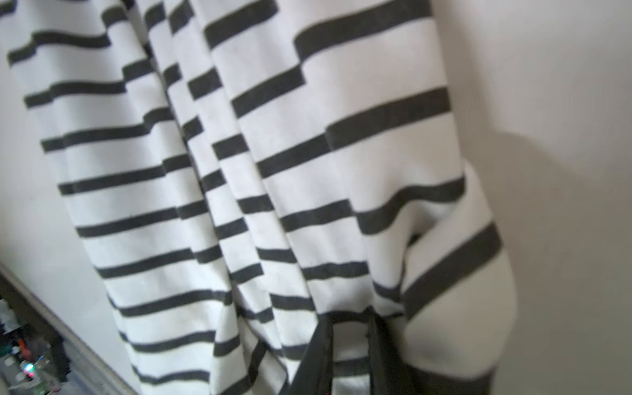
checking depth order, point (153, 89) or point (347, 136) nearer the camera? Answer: Point (347, 136).
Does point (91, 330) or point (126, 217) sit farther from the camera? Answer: Point (91, 330).
